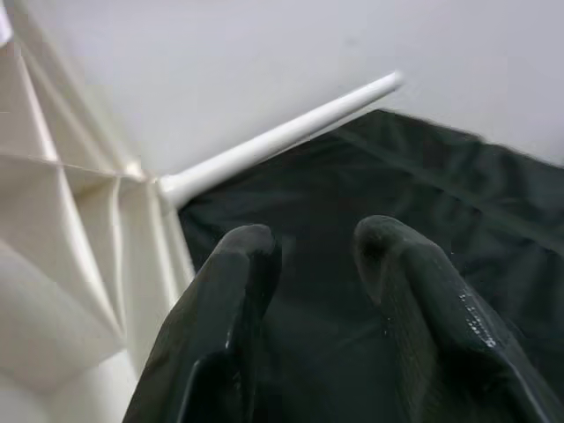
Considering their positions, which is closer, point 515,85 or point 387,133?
point 387,133

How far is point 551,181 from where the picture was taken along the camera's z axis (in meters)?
0.352

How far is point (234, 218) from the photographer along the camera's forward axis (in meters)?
0.442

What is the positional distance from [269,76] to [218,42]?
0.092 metres

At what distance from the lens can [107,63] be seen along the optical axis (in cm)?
42.4

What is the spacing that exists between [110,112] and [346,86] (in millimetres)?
382

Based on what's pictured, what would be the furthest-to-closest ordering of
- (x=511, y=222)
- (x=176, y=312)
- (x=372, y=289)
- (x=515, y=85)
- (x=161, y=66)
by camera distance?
1. (x=515, y=85)
2. (x=161, y=66)
3. (x=511, y=222)
4. (x=372, y=289)
5. (x=176, y=312)

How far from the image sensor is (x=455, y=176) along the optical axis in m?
0.394

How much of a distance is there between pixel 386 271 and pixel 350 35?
0.595 metres

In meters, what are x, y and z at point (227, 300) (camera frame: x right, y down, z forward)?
(-0.010, 0.016, 0.062)

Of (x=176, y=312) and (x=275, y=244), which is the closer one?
(x=176, y=312)

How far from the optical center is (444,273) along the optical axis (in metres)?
0.065

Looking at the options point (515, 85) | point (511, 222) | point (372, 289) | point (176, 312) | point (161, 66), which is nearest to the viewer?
point (176, 312)

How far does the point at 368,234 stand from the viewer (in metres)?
0.089

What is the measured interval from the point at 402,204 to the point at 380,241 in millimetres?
314

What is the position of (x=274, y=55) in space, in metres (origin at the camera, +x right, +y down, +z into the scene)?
(-0.015, -0.226, 0.534)

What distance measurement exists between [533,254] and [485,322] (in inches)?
11.45

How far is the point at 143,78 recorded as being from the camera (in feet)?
1.486

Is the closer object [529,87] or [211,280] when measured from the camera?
[211,280]

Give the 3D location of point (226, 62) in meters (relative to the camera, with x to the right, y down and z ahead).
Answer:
(-0.081, -0.203, 0.500)

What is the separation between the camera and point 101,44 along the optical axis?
1.356ft

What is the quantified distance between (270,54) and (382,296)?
0.513m

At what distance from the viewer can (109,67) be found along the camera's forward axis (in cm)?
42.7
